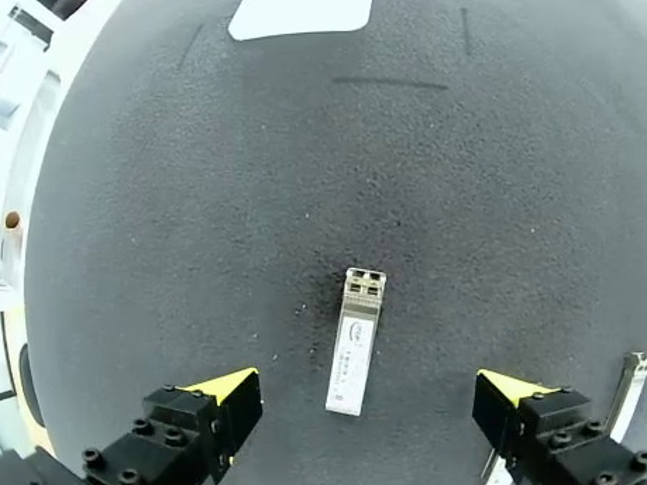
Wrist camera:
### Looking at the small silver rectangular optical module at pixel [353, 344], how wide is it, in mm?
~14 millimetres

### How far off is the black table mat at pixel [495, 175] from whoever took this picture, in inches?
~4.5 inches

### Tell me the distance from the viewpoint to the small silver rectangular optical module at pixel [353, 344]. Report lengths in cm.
~10.7 centimetres

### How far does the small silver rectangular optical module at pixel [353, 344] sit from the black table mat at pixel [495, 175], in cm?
~9.1 centimetres

